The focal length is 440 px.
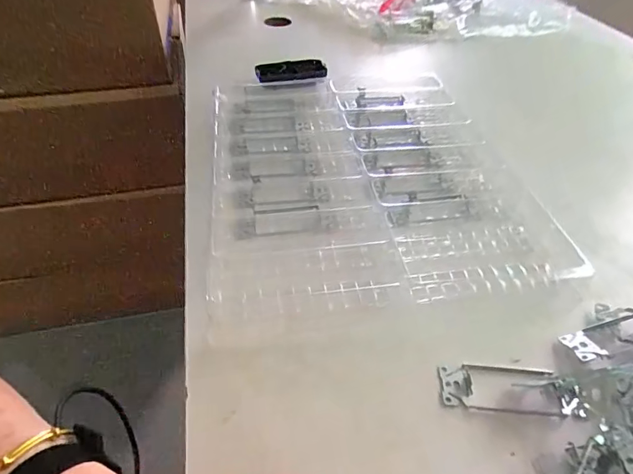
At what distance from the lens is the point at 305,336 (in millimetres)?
357

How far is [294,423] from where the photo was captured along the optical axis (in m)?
0.308

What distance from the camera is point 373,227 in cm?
45.2

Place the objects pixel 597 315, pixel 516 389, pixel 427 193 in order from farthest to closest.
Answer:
1. pixel 427 193
2. pixel 597 315
3. pixel 516 389

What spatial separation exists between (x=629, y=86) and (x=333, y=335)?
0.700 m

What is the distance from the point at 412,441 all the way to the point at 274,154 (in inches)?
14.40

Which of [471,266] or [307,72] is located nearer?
[471,266]

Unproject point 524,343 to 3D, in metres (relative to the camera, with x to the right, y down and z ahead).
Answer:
(0.171, 0.088, 0.361)

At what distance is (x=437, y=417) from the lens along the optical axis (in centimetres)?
31.5

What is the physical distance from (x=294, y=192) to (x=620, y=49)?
25.88 inches

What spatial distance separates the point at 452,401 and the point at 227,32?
2.589ft

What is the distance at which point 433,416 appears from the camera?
315 millimetres

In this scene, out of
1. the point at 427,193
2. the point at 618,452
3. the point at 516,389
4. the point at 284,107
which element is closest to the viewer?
the point at 618,452

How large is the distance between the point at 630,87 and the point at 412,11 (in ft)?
1.443

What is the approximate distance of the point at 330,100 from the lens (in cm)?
61.4

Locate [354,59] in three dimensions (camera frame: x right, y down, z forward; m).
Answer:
(0.074, -0.348, 0.859)

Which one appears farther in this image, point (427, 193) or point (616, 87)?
point (616, 87)

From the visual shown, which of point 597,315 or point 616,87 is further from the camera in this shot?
point 616,87

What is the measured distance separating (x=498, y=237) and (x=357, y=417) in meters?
0.241

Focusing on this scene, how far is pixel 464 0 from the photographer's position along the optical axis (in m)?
0.933

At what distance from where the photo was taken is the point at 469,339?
364mm

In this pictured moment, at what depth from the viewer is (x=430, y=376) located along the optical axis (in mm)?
337

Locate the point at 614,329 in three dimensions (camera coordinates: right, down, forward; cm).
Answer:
(24.8, 7.7, 36.5)
